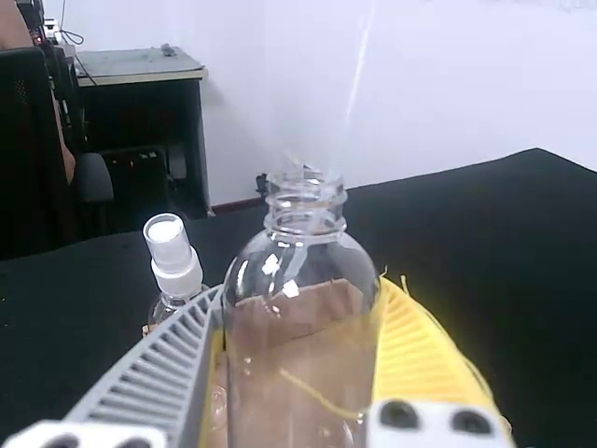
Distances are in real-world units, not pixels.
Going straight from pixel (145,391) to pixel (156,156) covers one hundred seventy-two centimetres.
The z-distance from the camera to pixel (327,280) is ten centimetres.
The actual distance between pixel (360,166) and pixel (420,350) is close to one hundred eleven centimetres.
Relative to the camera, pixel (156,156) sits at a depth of one hundred seventy centimetres.
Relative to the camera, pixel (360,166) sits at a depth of one hundred eighteen centimetres.
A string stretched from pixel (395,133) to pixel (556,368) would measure seventy-five centimetres.
